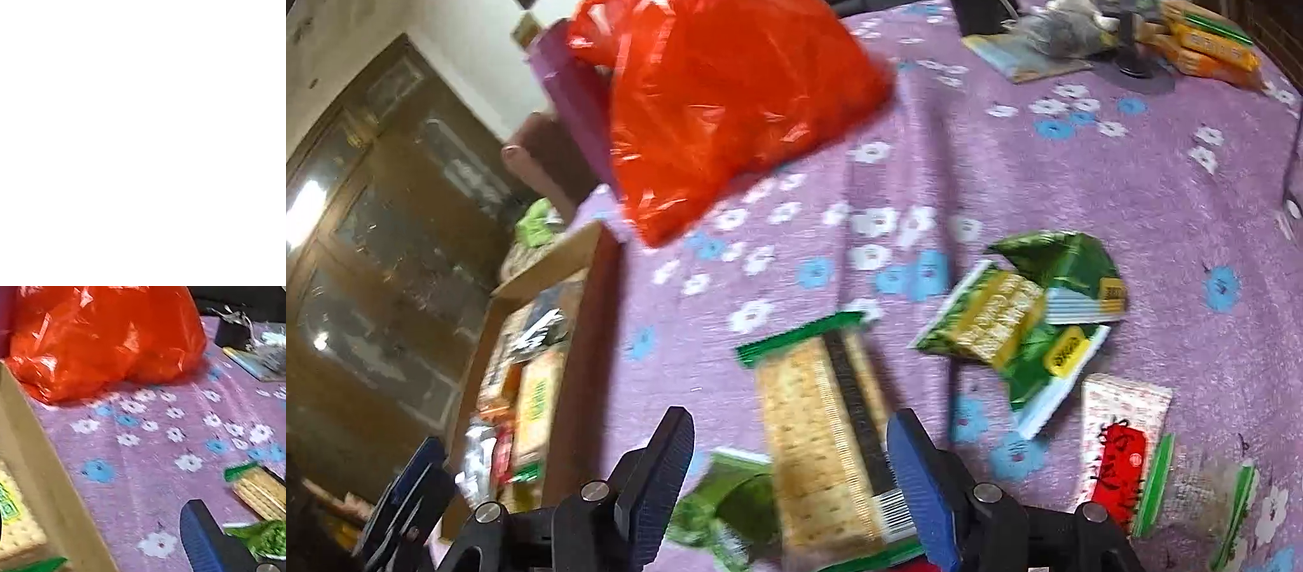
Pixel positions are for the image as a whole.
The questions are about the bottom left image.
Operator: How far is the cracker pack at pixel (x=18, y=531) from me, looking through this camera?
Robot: Roughly 180 mm
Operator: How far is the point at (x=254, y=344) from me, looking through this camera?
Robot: Roughly 622 mm
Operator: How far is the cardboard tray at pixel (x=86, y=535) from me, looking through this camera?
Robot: Roughly 185 mm
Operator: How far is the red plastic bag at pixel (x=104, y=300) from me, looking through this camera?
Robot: Roughly 325 mm
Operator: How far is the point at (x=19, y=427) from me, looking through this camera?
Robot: Roughly 276 mm
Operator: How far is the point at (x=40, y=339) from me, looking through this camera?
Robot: Roughly 342 mm
